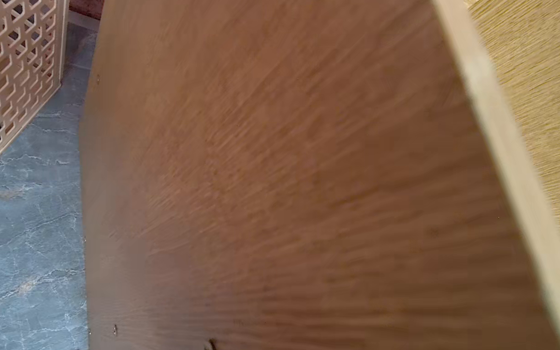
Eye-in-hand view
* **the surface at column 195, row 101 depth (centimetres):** 9.3
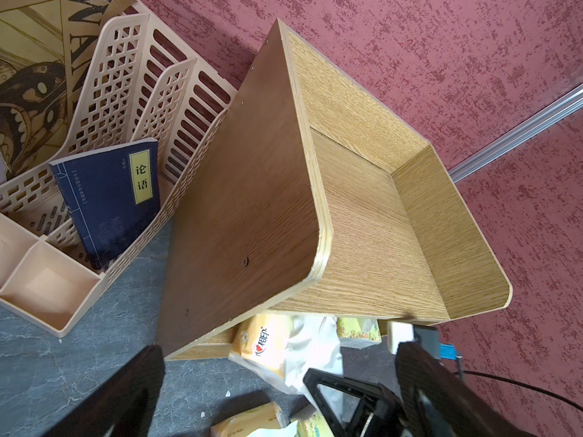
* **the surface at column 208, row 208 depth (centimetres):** 30.7
